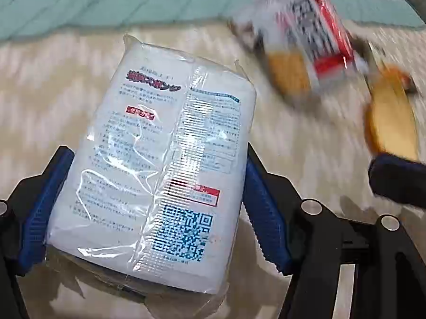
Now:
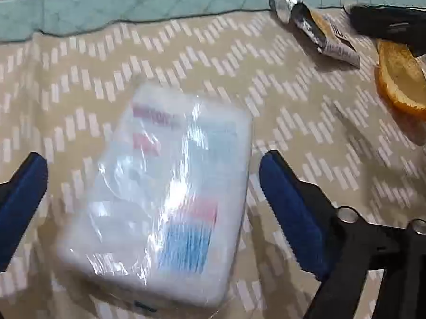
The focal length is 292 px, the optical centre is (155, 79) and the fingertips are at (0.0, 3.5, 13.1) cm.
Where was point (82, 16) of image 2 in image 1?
[22, 17]
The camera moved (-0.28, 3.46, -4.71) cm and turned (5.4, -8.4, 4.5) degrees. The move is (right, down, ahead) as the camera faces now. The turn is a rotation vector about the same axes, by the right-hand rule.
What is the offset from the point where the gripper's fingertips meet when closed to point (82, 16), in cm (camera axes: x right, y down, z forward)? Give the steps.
Match in image 1: (22, 17)
Lens distortion: large, but it has little effect on this depth
With the camera's turn undone = (22, 17) rotated by (-5.4, 8.4, -4.5) degrees = (69, 56)
Parallax in y = 56 - 16 = 40 px
Pixels from centre = 56 - 79 = -23 px
Depth = (focal length × move down - pixels from centre × move ahead) / parallax = (292 × 3.46 - (-23) × (-4.71)) / 40 = (1010.32 - 108.33) / 40 = 901.99 / 40 = 22.5 cm
Right of the camera ≈ -5.8 cm
Down from the camera ≈ -5.0 cm
Offset = (right, down, depth) - fingertips = (-5.8, -5.0, 22.5) - (0.0, 3.5, 13.1) = (-5.8, -8.5, 9.4) cm
Is that point where the fingertips would close? no
